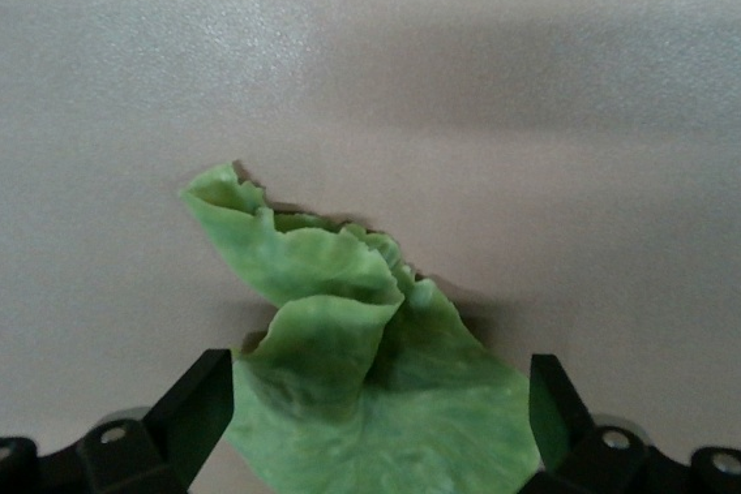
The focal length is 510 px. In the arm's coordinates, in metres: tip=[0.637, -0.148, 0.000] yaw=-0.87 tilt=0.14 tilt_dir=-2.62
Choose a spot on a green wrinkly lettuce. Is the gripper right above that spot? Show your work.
Green wrinkly lettuce: at (371, 377)
Going straight down, the gripper lands at: (382, 377)
Gap right in the image ≈ -0.003 m
Gap up in the image ≈ 0.004 m
Image right, in the arm's axes = (cos(yaw), sin(yaw)) = (cos(-0.87), sin(-0.87)) = (0.645, -0.764)
Image up, in the arm's axes = (-sin(yaw), cos(yaw)) = (0.764, 0.645)
Move = gap right · image right + gap up · image up = -0.003 · (0.645, -0.764) + 0.004 · (0.764, 0.645) = (0.001, 0.005) m
Goal = tip + move = (0.637, -0.148) + (0.001, 0.005) = (0.638, -0.143) m
Length of the move = √(0.001² + 0.005²) = 0.005 m
Lined up (within 0.02 m)? 0.005 < 0.02, so yes
